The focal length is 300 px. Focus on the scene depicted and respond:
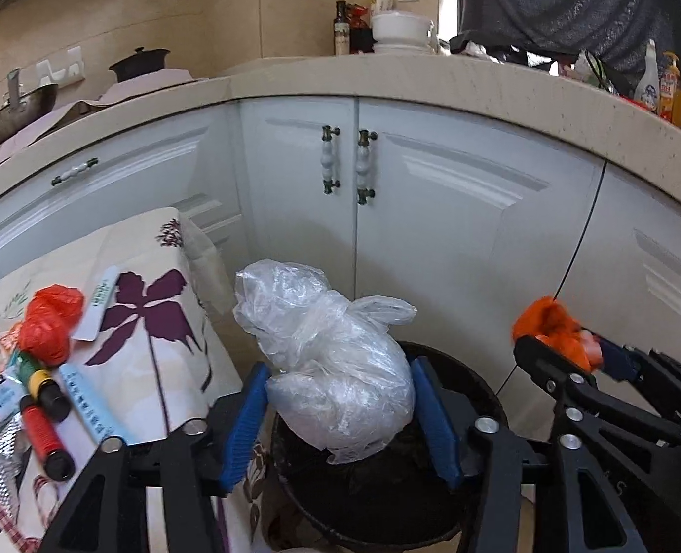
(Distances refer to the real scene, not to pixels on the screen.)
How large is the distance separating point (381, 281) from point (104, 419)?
47.8cm

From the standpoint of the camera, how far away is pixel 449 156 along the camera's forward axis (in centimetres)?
33.9

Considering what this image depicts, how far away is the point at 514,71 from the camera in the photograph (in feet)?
0.66

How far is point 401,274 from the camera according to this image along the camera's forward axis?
497mm

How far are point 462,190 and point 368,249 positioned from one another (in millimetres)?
219

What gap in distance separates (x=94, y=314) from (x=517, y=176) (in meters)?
0.43

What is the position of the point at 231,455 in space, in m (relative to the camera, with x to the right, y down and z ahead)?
(-0.029, 0.047, 0.067)

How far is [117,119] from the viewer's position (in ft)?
1.44

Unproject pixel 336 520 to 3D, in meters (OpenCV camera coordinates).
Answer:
(-0.004, 0.262, 0.248)

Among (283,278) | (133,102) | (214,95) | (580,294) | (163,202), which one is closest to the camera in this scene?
(283,278)

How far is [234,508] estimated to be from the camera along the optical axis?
113mm

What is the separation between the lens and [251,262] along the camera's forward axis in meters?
0.92

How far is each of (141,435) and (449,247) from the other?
1.323 feet

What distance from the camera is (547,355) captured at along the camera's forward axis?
11.7cm

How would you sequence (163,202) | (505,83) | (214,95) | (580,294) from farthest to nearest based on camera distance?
(163,202) → (214,95) → (580,294) → (505,83)

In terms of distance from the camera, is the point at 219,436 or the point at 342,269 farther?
the point at 342,269

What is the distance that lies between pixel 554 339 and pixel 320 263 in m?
0.57

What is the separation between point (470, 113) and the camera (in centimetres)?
28.5

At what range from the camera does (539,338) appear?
0.14 meters

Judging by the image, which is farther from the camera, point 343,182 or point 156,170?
point 156,170

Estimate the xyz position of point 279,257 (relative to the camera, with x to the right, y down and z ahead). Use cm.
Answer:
(-17.1, -5.3, 83.3)

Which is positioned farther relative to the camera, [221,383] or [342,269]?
[342,269]

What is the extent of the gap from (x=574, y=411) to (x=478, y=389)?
0.30m
